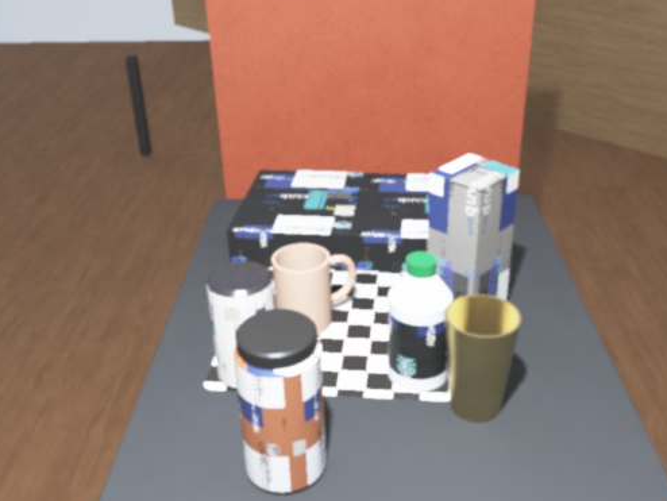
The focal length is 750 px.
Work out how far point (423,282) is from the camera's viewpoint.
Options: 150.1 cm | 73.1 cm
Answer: 73.1 cm
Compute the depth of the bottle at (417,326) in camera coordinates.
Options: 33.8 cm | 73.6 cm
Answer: 73.6 cm
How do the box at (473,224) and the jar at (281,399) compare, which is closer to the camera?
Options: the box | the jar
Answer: the jar
